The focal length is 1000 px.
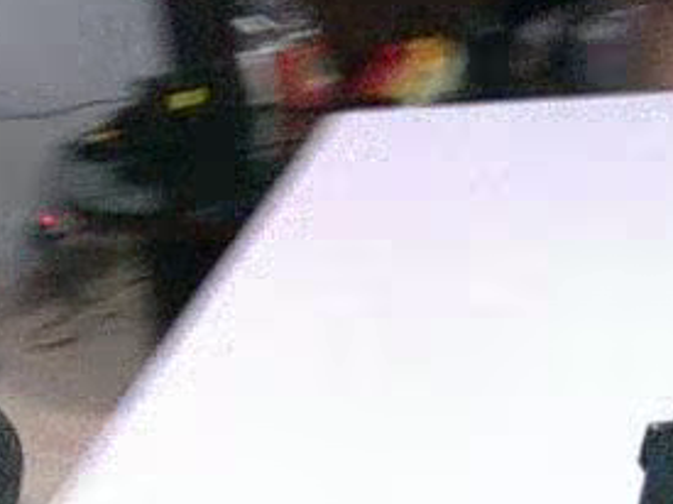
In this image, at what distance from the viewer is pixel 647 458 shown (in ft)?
0.340

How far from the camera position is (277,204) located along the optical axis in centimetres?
74.7

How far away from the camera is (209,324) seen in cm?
54.5

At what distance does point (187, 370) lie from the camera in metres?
0.500

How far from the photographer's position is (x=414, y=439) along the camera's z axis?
41.9cm
